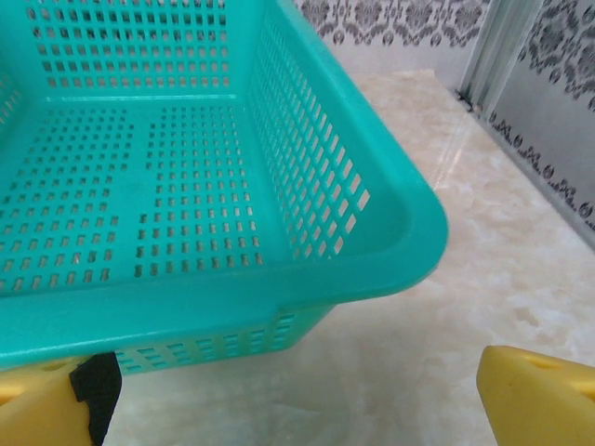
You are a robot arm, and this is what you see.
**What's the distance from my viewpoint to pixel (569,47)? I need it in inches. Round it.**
14 in

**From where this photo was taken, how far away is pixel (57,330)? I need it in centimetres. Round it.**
8 cm

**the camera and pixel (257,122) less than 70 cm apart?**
Yes

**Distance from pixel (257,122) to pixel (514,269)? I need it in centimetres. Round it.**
23 cm

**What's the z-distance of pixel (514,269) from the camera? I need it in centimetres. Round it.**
24 cm

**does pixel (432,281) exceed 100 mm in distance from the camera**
Yes

